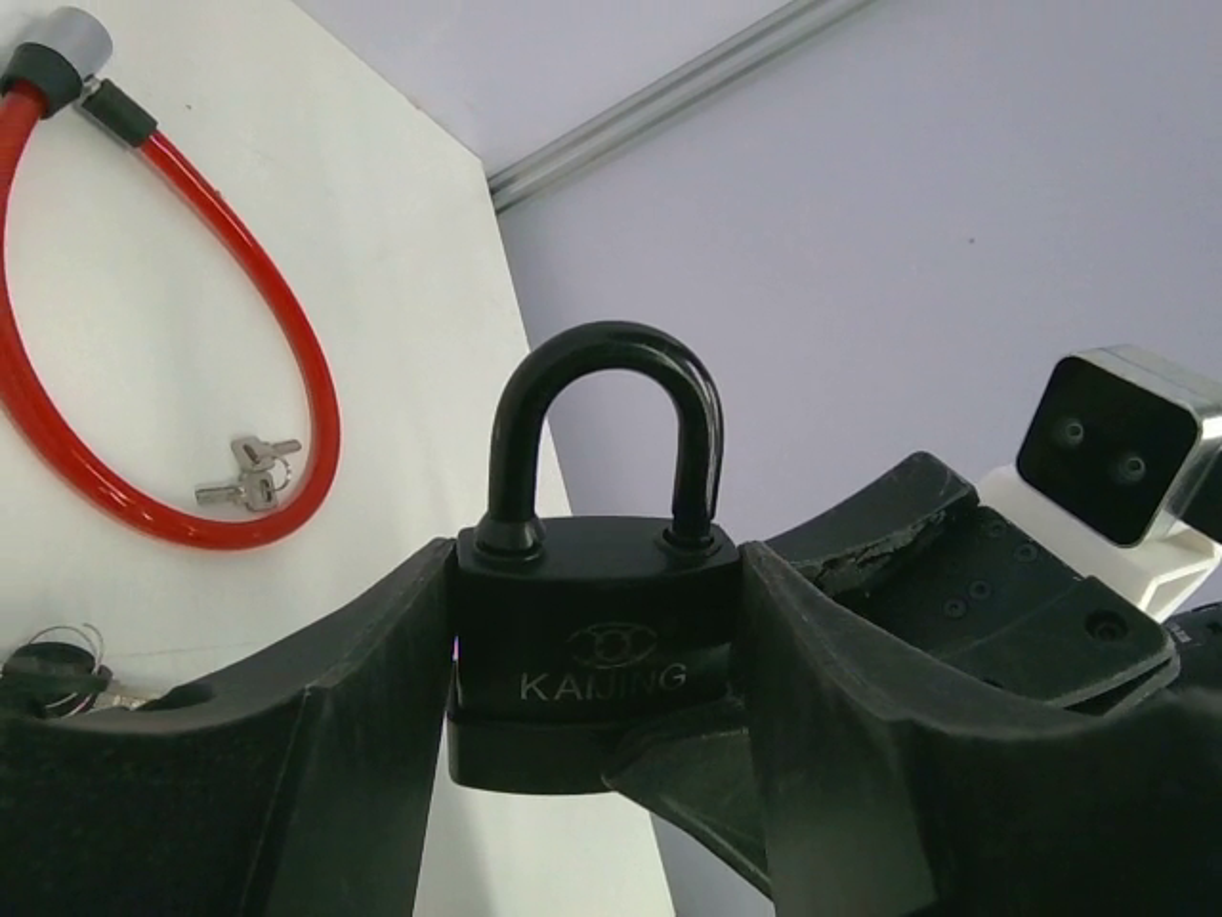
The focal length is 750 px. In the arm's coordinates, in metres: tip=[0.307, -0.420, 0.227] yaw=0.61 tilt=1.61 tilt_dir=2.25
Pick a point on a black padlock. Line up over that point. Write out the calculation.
Black padlock: at (592, 660)
Spot straight below the gripper: (597, 561)
Gap right in the picture ≈ -0.006 m
Gap up in the picture ≈ -0.025 m
Picture right, in the arm's axes = (cos(yaw), sin(yaw)) = (cos(0.61), sin(0.61)) = (0.820, 0.573)
Picture up, in the arm's axes = (-sin(yaw), cos(yaw)) = (-0.573, 0.820)
Move = gap right × picture right + gap up × picture up = -0.006 × (0.820, 0.573) + (-0.025) × (-0.573, 0.820) = (0.009, -0.024) m
New position = tip + move = (0.307, -0.420) + (0.009, -0.024) = (0.316, -0.444) m
Distance to move = √(0.009² + (-0.024)²) = 0.026 m
Lined up already (within 0.02 m)? 0.026 ≥ 0.02, so no
